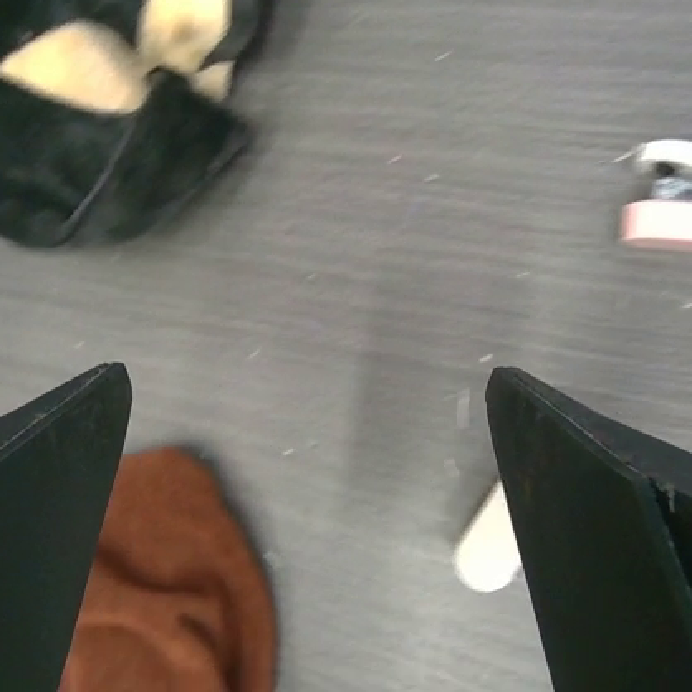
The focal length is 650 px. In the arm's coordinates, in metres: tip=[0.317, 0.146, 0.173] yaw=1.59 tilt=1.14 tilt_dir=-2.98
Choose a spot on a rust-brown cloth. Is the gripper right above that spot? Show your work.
Rust-brown cloth: at (176, 618)
Going straight down, the gripper lands at: (419, 422)
Error right in the image ≈ -0.095 m
Error up in the image ≈ -0.079 m
Image right, in the arm's axes = (cos(yaw), sin(yaw)) = (cos(1.59), sin(1.59)) = (-0.019, 1.000)
Image up, in the arm's axes = (-sin(yaw), cos(yaw)) = (-1.000, -0.019)
Move = error right · image right + error up · image up = -0.095 · (-0.019, 1.000) + (-0.079) · (-1.000, -0.019) = (0.081, -0.093) m
Target = tip + move = (0.317, 0.146) + (0.081, -0.093) = (0.398, 0.053) m
Distance to move = √(0.081² + (-0.093)²) = 0.123 m
Lined up (within 0.02 m)? 0.123 ≥ 0.02, so no
